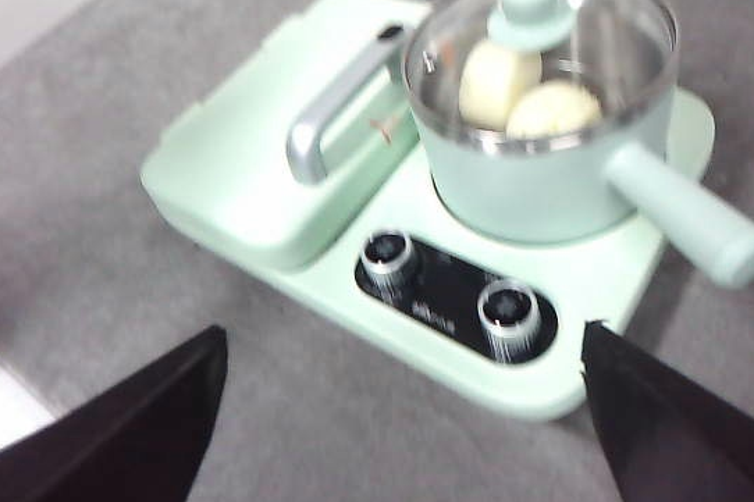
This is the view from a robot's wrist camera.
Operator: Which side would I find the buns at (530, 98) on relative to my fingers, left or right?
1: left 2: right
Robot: 2
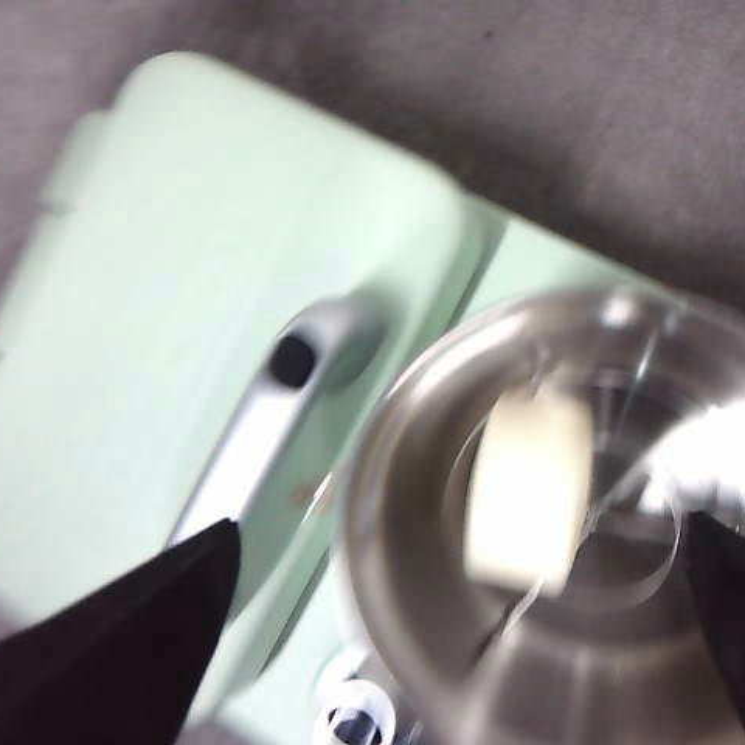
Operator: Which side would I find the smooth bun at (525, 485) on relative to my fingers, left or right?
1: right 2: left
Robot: 1
